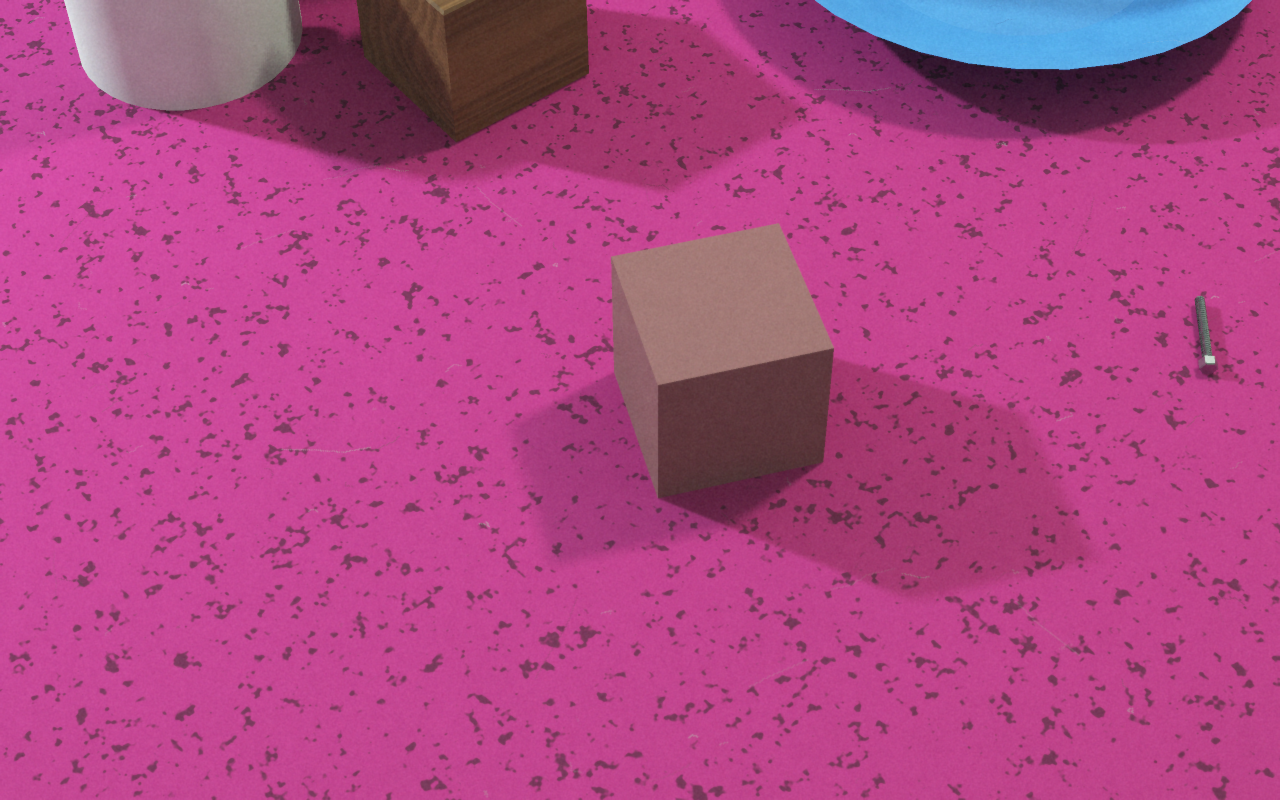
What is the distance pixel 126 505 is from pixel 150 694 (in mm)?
62

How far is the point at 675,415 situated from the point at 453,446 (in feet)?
0.23

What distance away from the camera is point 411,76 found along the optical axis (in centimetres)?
66.2

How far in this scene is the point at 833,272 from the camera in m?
0.62

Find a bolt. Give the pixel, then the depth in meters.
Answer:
(1207, 358), 0.593 meters

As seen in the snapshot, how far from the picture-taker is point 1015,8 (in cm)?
69.4

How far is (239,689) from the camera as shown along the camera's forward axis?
20.86 inches

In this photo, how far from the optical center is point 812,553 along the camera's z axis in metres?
0.56

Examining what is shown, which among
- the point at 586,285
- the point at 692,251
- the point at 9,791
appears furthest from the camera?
the point at 586,285

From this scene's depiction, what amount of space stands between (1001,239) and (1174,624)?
142 mm

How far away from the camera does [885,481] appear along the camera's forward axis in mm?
571

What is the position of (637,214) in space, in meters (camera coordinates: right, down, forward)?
(-0.001, -0.056, 0.639)

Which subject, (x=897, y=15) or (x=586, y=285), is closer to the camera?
(x=586, y=285)

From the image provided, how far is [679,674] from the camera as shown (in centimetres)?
53.2

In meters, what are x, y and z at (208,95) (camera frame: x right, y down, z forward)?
(-0.137, -0.097, 0.668)

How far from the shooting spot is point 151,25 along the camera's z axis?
0.64 m

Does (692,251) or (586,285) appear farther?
(586,285)

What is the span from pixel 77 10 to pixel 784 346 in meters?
0.26
